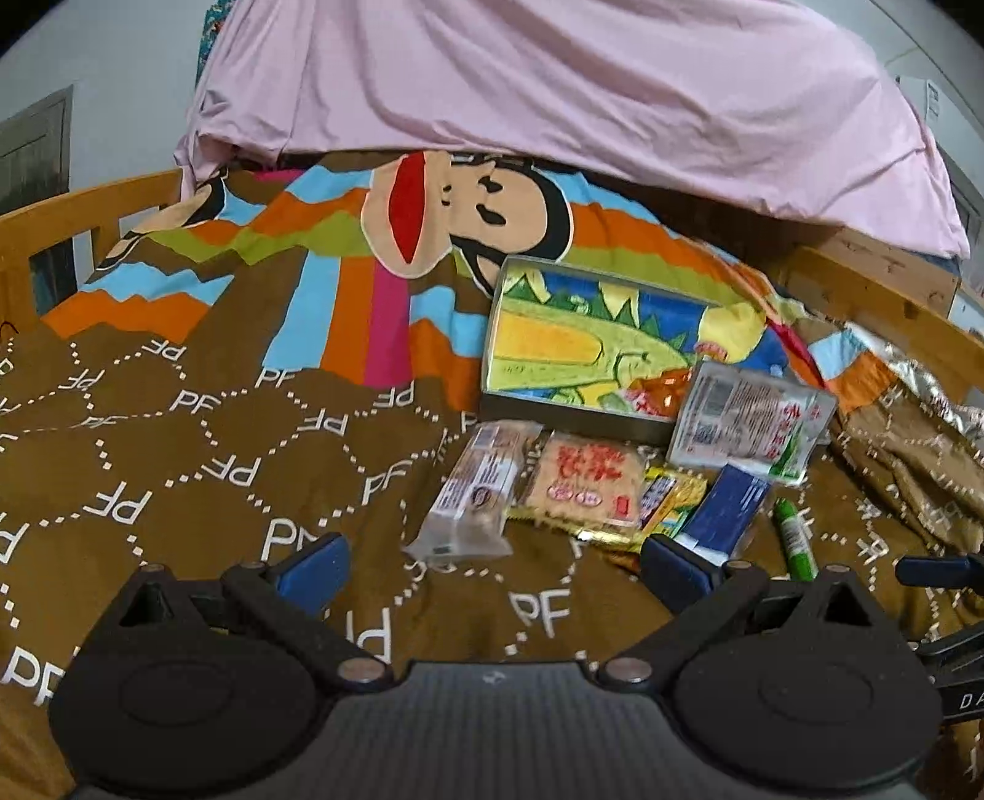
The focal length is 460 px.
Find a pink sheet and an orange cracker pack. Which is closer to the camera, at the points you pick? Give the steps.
Pink sheet: pixel (553, 92), depth ≈ 60.1 cm
Orange cracker pack: pixel (582, 485), depth ≈ 29.2 cm
Comparison: 29.2 < 60.1
Closer to the camera: orange cracker pack
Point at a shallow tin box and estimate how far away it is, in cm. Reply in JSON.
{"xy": [599, 342], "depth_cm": 48.5}
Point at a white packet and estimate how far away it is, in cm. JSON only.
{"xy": [746, 419], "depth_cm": 34.4}
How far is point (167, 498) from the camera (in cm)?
18.8
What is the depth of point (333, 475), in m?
0.255
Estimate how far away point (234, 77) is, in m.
0.516
